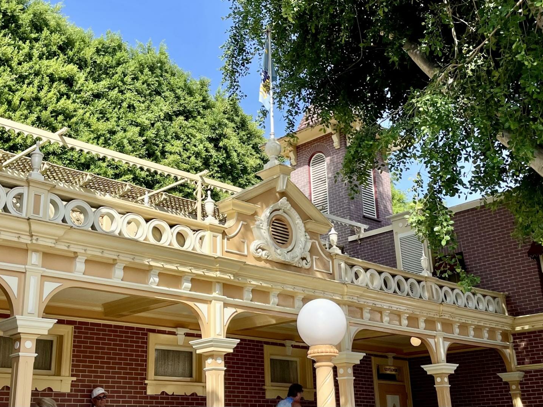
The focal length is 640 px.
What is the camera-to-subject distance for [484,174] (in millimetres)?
10285

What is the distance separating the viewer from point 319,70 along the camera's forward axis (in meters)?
12.3

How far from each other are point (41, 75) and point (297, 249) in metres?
15.3

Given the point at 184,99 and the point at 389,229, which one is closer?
the point at 389,229

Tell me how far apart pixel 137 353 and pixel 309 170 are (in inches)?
443

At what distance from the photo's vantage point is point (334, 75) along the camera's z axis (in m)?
12.7

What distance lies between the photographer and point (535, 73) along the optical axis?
8.35 meters

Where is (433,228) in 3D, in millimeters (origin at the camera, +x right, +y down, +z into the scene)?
(2718, 415, 10742)

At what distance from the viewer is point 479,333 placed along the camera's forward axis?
15.5 meters

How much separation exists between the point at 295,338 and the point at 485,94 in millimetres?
7670

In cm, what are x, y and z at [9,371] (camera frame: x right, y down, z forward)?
(-425, 272, 1043)

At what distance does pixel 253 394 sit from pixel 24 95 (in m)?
13.9

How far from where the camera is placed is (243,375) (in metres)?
13.8

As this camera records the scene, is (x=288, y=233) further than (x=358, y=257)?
No

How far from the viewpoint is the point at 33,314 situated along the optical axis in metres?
8.03

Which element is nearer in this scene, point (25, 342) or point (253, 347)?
point (25, 342)

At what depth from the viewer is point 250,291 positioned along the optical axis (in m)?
10.8

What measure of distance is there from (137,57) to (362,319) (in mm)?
18700

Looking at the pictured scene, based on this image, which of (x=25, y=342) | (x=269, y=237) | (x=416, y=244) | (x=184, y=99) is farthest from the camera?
(x=184, y=99)

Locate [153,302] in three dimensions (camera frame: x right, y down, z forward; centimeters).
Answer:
(-191, 160, 1043)

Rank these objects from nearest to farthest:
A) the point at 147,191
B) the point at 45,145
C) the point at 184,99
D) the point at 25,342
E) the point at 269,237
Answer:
the point at 25,342 < the point at 269,237 < the point at 147,191 < the point at 45,145 < the point at 184,99

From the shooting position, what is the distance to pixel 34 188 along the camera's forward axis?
8.46 m

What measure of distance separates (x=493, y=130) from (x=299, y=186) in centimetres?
1277
